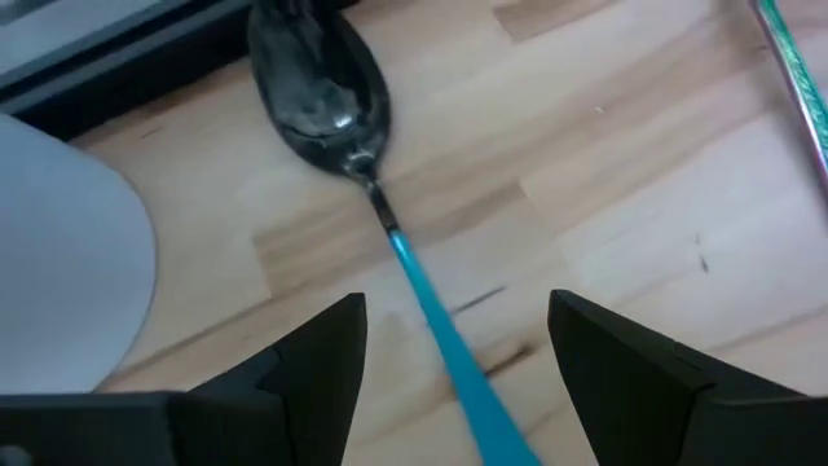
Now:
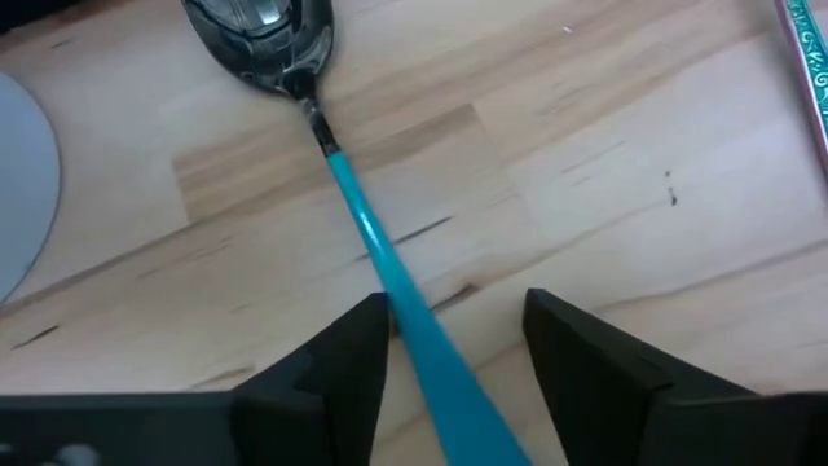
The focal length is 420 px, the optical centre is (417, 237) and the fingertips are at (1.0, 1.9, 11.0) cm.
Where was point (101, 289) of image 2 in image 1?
[200, 354]
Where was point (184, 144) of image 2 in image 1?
[262, 222]
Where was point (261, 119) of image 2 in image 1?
[330, 199]
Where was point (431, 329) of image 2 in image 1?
[480, 383]
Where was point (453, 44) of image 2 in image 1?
[497, 127]
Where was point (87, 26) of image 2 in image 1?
[173, 116]
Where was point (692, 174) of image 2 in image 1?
[721, 240]
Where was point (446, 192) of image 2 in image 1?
[498, 264]
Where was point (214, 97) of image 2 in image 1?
[287, 179]
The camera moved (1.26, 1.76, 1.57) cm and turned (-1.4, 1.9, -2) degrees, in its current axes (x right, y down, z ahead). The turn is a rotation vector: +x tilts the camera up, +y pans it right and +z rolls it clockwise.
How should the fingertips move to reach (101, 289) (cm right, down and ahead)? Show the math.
In image 1: (200, 354)
Lens distortion: small
Corrected for the turn = (200, 354) rotated by (1.4, -1.9, 2) degrees = (180, 337)
Parallax in x = 180 − 101 = 79 px
Pixels from centre = 180 − 417 = -237 px
Depth = (focal length × move right − pixels from centre × move ahead) / parallax = (420 × 1.26 − (-237) × 1.57) / 79 = (529.2 − (-372.09)) / 79 = 901.29 / 79 = 11.4 cm
Right of the camera = (x − centre x) × depth / focal length = (101 − 417) × 11.4 / 420 = -8.6 cm
Down from the camera = (y − centre y) × depth / focal length = (289 − 237) × 11.4 / 420 = 1.4 cm
Offset = (right, down, depth) − fingertips = (-8.6, 1.4, 11.4) − (1.0, 1.9, 11.0) = (-9.6, -0.5, 0.4) cm
Would the fingertips close on that exact spot? no
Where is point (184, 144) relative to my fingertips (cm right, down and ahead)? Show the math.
In image 1: (262, 222)
Lens distortion: small
Corrected for the turn = (262, 222) rotated by (1.4, -1.9, 2) degrees = (247, 206)
Parallax in x = 247 − 184 = 63 px
Pixels from centre = 247 − 417 = -170 px
Depth = (focal length × move right − pixels from centre × move ahead) / parallax = (420 × 1.26 − (-170) × 1.57) / 63 = (529.2 − (-266.9)) / 63 = 796.1 / 63 = 12.6 cm
Right of the camera = (x − centre x) × depth / focal length = (184 − 417) × 12.6 / 420 = -7.0 cm
Down from the camera = (y − centre y) × depth / focal length = (144 − 237) × 12.6 / 420 = -2.8 cm
Offset = (right, down, depth) − fingertips = (-7.0, -2.8, 12.6) − (1.0, 1.9, 11.0) = (-8.0, -4.7, 1.6) cm
Would the fingertips close on that exact spot? no
